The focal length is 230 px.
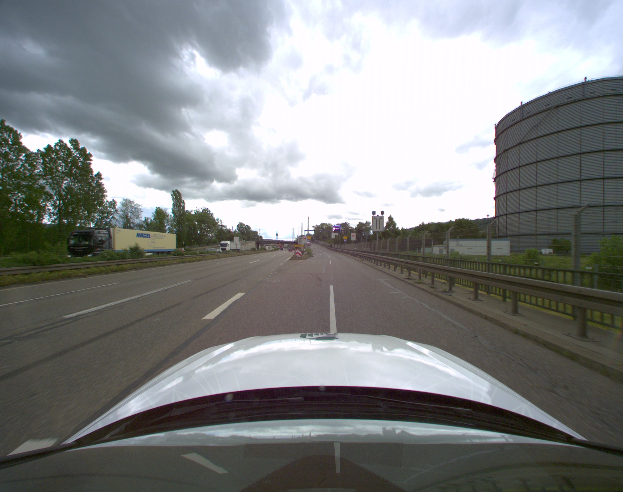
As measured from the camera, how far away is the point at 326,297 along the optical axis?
6993 mm

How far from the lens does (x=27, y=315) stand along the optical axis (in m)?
5.43

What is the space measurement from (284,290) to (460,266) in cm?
635

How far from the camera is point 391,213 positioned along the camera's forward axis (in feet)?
90.5

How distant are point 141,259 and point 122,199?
164 feet

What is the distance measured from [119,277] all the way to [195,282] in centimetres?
604

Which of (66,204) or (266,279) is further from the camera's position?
(66,204)

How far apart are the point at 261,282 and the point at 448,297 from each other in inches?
274

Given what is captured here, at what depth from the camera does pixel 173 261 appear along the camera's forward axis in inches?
925

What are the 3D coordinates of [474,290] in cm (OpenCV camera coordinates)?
(523, 149, 768)

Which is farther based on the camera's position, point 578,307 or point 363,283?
point 363,283

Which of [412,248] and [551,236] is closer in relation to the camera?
[551,236]

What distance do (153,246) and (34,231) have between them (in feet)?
81.1

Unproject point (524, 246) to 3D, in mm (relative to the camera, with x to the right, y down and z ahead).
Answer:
(5259, 55, 5880)

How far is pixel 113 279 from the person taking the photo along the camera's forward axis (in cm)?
1245

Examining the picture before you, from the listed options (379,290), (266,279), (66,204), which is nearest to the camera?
(379,290)

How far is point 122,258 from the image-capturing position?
1669cm

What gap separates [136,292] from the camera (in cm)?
834

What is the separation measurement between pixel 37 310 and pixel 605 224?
12428mm

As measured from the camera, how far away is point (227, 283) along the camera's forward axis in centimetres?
1020

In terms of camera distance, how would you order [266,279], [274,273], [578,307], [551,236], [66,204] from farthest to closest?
[66,204] > [274,273] > [266,279] > [551,236] > [578,307]

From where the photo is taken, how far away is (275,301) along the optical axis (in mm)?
6522

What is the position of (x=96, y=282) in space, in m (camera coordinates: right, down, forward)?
(-10.69, 1.81, 11.35)
